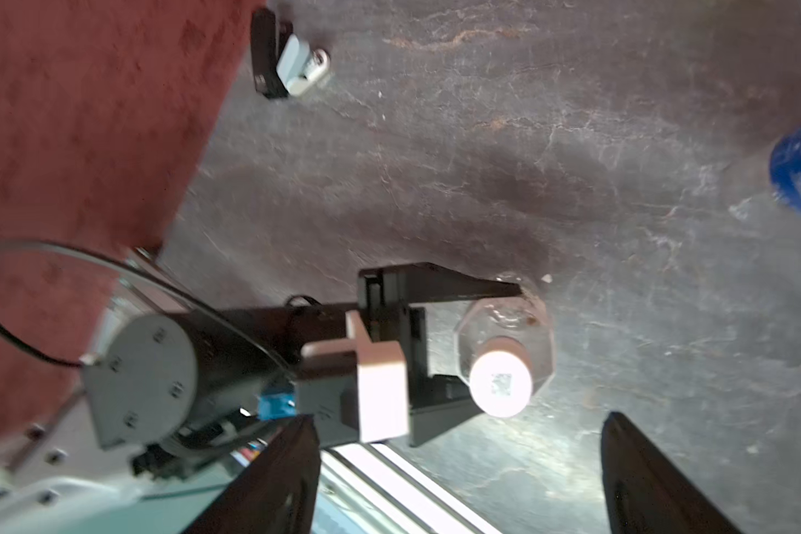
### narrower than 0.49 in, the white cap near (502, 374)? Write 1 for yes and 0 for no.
0

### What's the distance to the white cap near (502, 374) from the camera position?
Approx. 17.3 cm.

